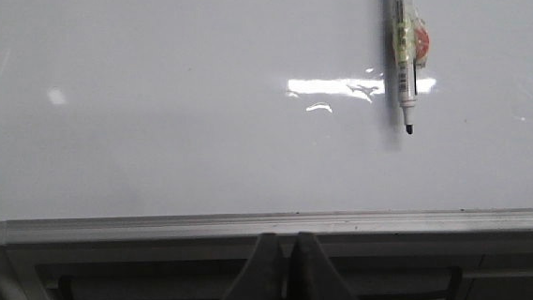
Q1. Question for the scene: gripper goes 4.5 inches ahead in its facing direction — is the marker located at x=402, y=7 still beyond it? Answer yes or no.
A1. yes

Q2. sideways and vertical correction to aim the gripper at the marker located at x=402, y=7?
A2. 3.6 inches to the right, 1.5 inches up

